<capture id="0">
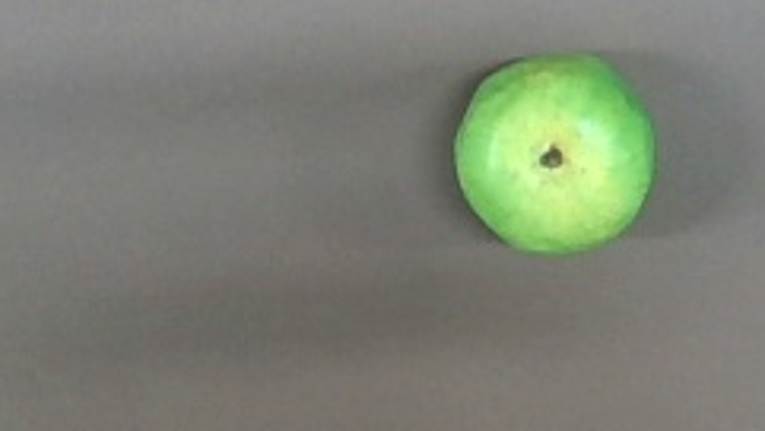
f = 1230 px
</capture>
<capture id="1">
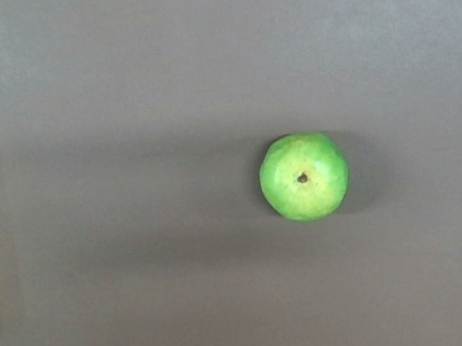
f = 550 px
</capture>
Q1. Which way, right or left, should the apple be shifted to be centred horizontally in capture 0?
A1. left

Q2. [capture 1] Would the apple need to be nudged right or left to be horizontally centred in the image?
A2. left

